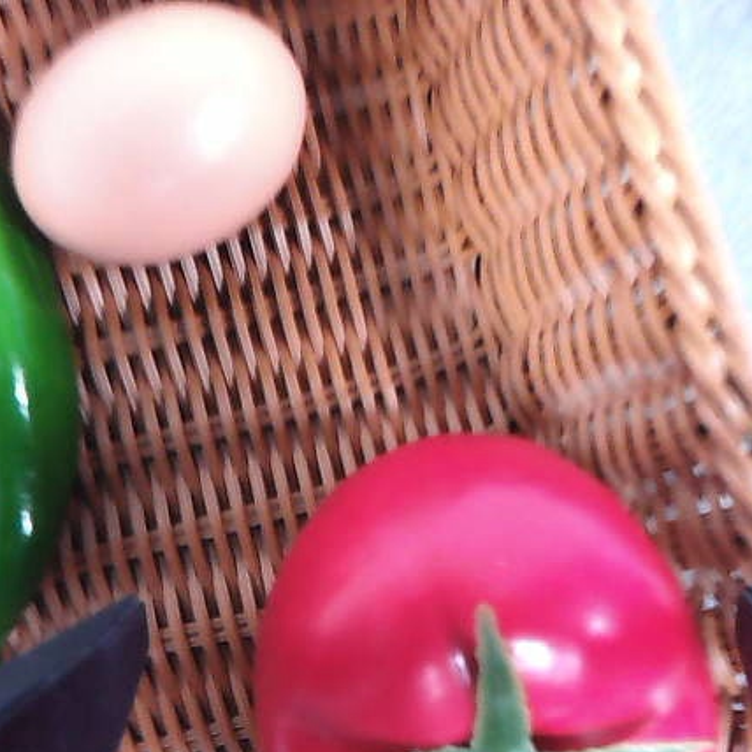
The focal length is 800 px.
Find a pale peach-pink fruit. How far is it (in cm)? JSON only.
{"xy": [160, 134], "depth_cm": 15.5}
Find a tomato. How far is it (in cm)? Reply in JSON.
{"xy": [477, 642], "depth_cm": 11.7}
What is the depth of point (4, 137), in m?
0.171
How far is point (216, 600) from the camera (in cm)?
18.5
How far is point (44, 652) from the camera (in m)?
0.102
